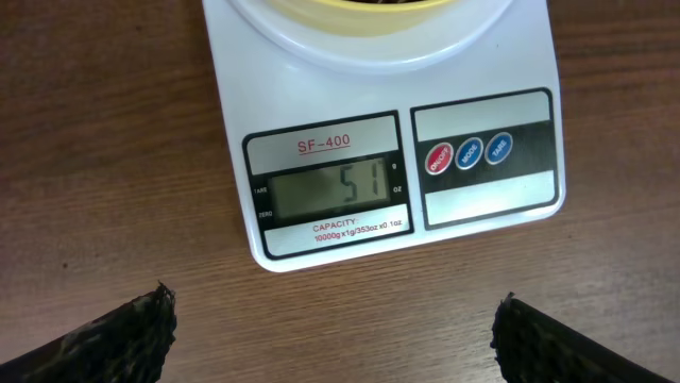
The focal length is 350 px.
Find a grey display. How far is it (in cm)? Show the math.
Position in the image: (338, 186)
Edges: (273, 197), (386, 179)
Span in pixels = √((386 − 273)² + (197 − 179)²) = 114 px
Actual span ≈ 5.0 cm
Distance from the camera = focal length × actual span ÷ span in pixels = 350 × 5.0 ÷ 114 = 15.4 cm
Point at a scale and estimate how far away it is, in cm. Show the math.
Position in the image: (395, 128)
Edges: (228, 138), (558, 83)
Span in pixels = √((558 − 228)² + (138 − 83)²) = 335 px
Actual span ≈ 15.2 cm
Distance from the camera = focal length × actual span ÷ span in pixels = 350 × 15.2 ÷ 335 = 15.9 cm
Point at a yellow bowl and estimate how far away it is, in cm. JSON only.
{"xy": [345, 17], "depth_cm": 12.8}
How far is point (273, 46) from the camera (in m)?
0.143
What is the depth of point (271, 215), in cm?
15.1
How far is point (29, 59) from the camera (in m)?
0.158
